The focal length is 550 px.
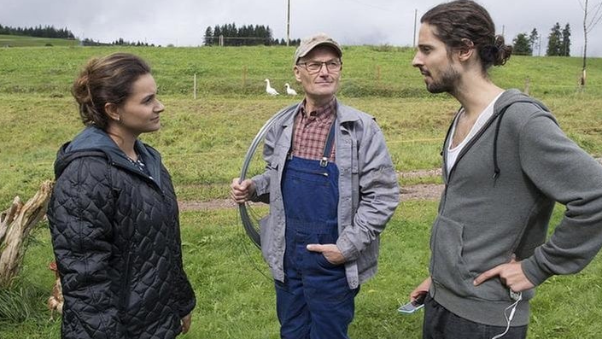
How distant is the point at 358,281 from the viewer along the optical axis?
2840 mm

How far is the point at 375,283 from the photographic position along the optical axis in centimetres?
510

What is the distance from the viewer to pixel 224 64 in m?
31.3

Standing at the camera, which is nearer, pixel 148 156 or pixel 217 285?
pixel 148 156

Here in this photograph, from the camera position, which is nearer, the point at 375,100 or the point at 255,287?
the point at 255,287

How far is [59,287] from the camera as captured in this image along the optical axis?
407 cm

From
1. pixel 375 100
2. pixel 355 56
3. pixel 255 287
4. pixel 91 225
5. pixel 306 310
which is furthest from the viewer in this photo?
pixel 355 56

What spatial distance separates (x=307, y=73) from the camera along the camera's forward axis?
2857 mm

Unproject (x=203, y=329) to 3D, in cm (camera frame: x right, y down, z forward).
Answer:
(-73, 119, 415)

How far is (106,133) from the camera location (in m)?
2.35

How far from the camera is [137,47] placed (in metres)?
40.2

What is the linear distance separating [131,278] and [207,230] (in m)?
4.53

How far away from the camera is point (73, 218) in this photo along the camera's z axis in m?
2.09

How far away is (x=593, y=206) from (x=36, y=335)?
3860 millimetres

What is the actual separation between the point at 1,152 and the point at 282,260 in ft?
54.2

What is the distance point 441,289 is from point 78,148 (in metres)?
1.55

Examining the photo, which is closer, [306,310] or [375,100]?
[306,310]

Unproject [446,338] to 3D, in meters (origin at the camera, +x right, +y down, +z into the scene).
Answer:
(0.58, 0.67, 2.19)

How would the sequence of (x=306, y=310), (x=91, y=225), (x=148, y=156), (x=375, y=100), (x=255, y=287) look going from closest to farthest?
(x=91, y=225) → (x=148, y=156) → (x=306, y=310) → (x=255, y=287) → (x=375, y=100)

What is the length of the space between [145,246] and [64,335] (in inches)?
17.5

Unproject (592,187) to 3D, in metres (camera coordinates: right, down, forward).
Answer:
(0.91, 0.06, 1.71)

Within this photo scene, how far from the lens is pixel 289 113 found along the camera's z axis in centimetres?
307

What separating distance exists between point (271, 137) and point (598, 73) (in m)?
41.6
